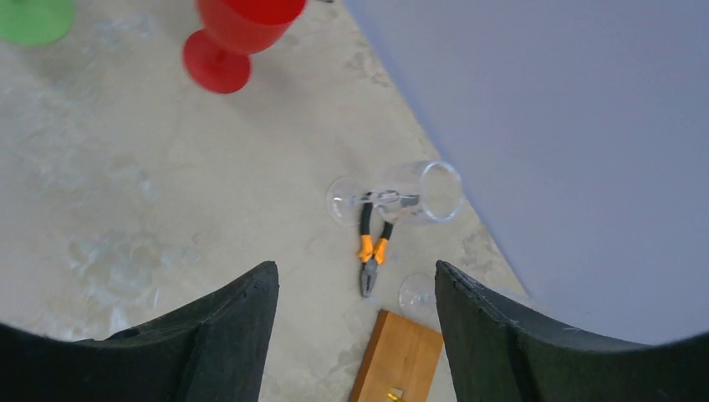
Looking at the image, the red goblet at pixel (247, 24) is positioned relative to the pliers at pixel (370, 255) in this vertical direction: up.
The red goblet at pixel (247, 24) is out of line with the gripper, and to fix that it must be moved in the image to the right.
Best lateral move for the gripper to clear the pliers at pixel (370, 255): left.
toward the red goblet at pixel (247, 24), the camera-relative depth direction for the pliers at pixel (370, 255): closer
